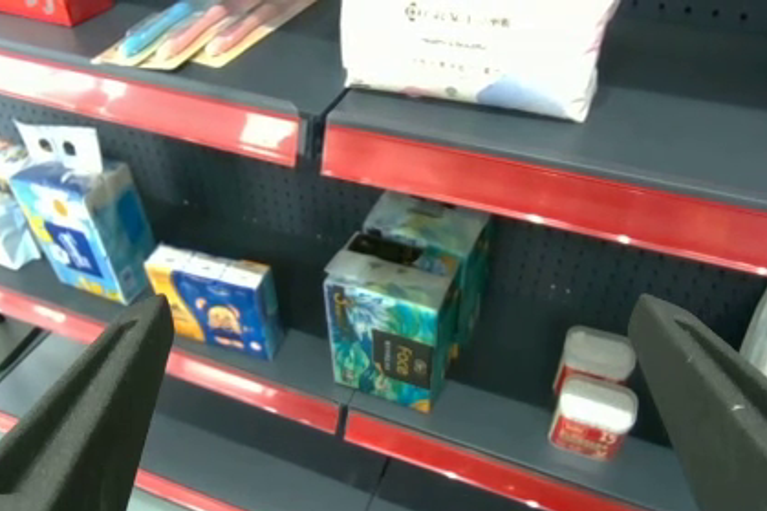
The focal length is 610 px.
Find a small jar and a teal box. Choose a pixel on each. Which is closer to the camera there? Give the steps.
Small jar: pixel (594, 420), depth ≈ 66.0 cm
Teal box: pixel (81, 207), depth ≈ 73.3 cm
Depths: 66.0 < 73.3
Closer to the camera: small jar
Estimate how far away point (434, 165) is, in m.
0.443
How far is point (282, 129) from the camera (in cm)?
47.5
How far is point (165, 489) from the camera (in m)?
1.022
